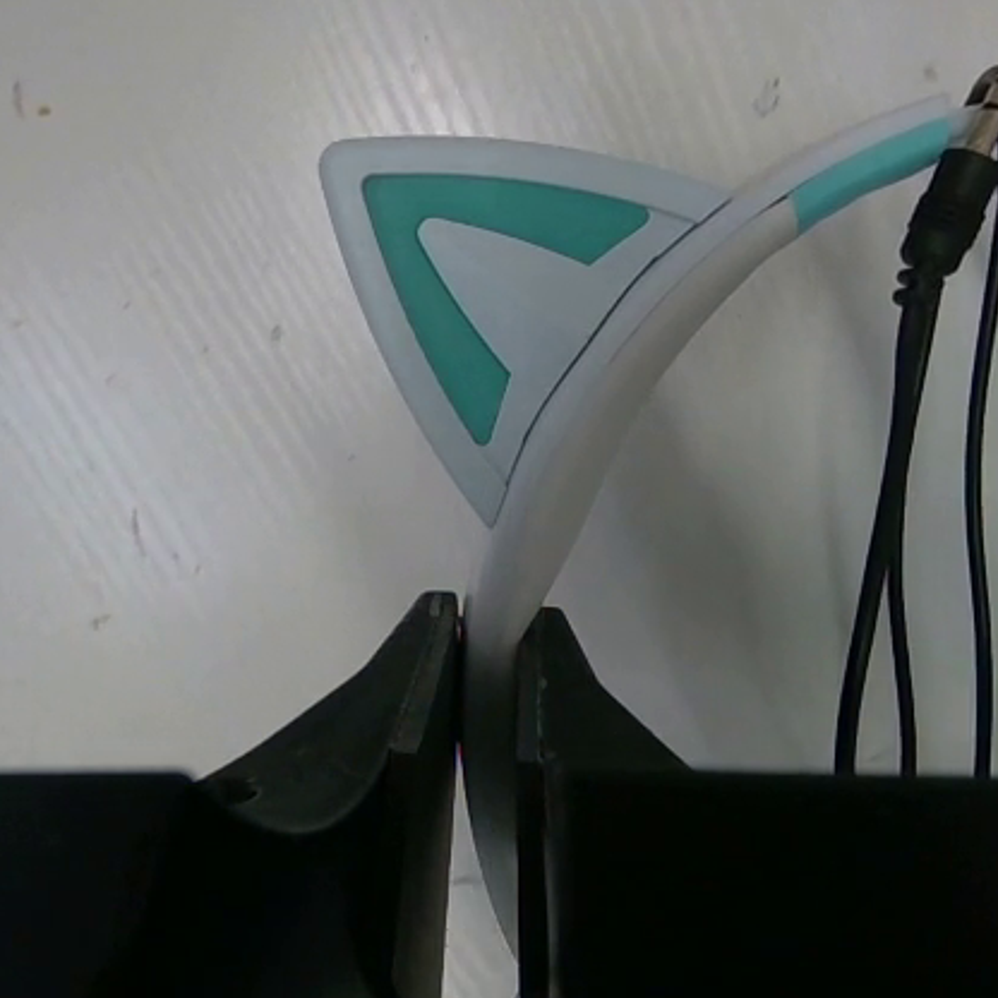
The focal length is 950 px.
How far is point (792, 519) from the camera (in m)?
0.215
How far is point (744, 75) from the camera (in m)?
0.194
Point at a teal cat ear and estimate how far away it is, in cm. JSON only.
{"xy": [490, 253], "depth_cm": 11.9}
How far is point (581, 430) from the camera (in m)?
0.121
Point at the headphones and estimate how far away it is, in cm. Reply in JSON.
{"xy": [533, 279], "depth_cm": 11.9}
